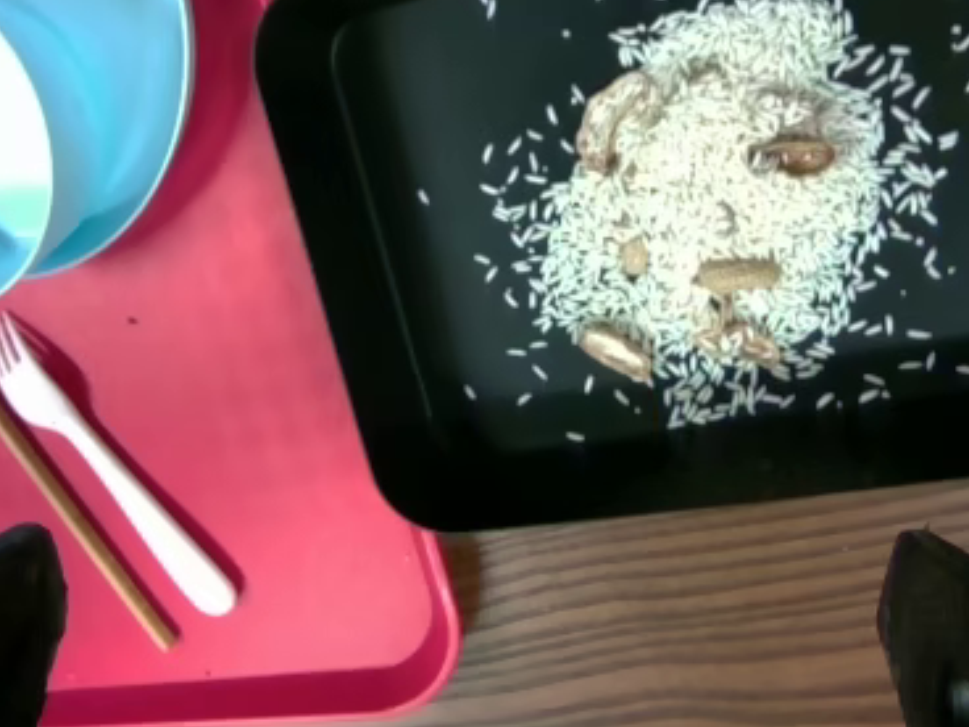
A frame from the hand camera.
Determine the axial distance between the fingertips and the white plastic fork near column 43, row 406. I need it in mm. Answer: 222 mm
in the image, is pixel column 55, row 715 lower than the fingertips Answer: yes
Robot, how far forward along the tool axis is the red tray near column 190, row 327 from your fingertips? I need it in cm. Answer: 22 cm
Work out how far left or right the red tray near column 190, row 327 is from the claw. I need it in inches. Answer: 4 in left
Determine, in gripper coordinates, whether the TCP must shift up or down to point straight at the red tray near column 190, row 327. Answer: down
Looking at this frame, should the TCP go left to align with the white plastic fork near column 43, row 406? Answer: yes
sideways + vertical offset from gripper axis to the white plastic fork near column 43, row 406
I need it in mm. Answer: 179 mm left, 133 mm down
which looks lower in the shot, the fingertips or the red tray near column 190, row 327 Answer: the fingertips
